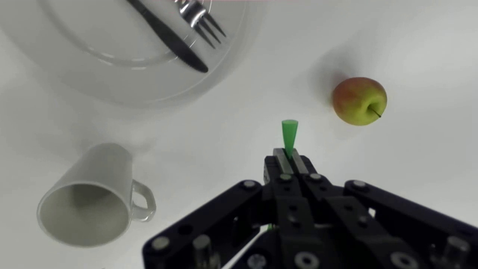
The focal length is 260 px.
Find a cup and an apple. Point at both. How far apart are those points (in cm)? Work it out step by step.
Cup: at (87, 210), depth ≈ 31.5 cm
Apple: at (359, 94), depth ≈ 33.6 cm
Gap across the image ≈ 37.6 cm
Depth gap = 33.6 - 31.5 = 2.1 cm
Straight-line distance = sqrt(gap across the image^2 + depth gap^2) = sqrt(37.6^2 + 2.1^2) = 37.7 cm
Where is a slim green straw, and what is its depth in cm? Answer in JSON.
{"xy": [289, 132], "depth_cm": 15.5}
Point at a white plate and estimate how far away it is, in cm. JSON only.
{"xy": [88, 39], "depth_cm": 28.2}
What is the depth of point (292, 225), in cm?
8.7
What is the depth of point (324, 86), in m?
0.385
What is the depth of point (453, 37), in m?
0.398
